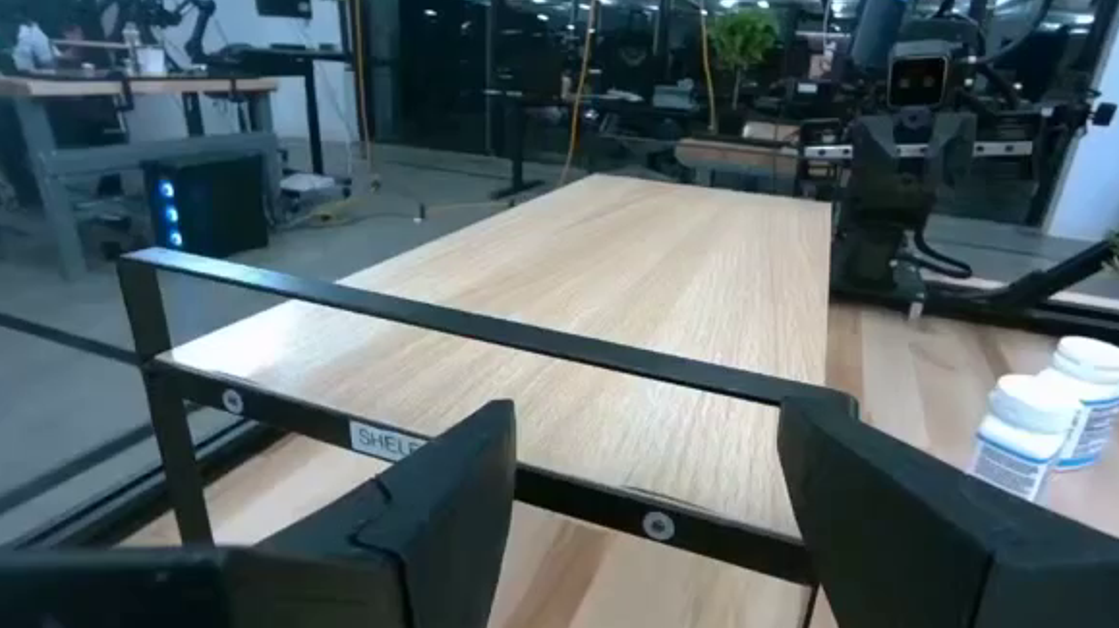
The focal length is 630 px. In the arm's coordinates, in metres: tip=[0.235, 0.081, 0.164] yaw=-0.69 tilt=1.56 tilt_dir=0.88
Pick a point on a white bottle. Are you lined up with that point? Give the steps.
White bottle: pixel (1032, 410)
Spot straight below the gripper: (628, 580)
Offset right in the picture ≈ 0.238 m
Offset up in the picture ≈ 0.205 m
Picture right, in the arm's axes = (cos(yaw), sin(yaw)) = (cos(-0.69), sin(-0.69)) = (0.771, -0.637)
Picture up, in the arm's axes = (-sin(yaw), cos(yaw)) = (0.637, 0.771)
Move = offset right × picture right + offset up × picture up = 0.238 × (0.771, -0.637) + 0.205 × (0.637, 0.771) = (0.314, 0.006) m
Target = tip + move = (0.235, 0.081) + (0.314, 0.006) = (0.549, 0.087) m
Length of the move = √(0.314² + 0.006²) = 0.314 m
Lined up (within 0.02 m)? 0.314 ≥ 0.02, so no
